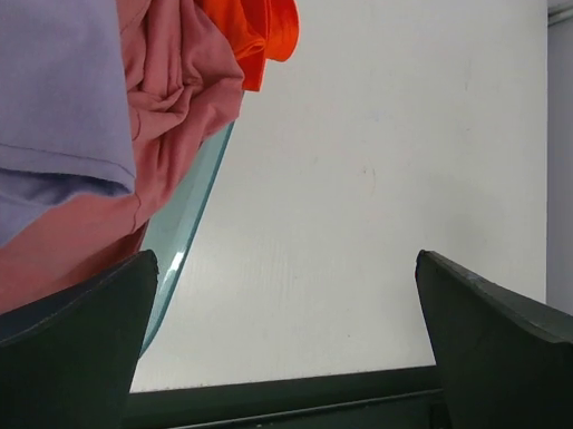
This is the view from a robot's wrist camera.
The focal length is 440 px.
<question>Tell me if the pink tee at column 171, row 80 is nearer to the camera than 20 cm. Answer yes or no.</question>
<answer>no</answer>
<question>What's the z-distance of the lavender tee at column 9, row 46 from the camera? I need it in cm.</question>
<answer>15.9 cm</answer>
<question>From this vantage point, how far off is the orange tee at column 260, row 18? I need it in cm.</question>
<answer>29.9 cm</answer>
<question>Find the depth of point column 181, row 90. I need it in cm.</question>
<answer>27.4 cm</answer>
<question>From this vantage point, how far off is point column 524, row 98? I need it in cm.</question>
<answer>77.4 cm</answer>
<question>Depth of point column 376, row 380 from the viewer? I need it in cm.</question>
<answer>51.5 cm</answer>
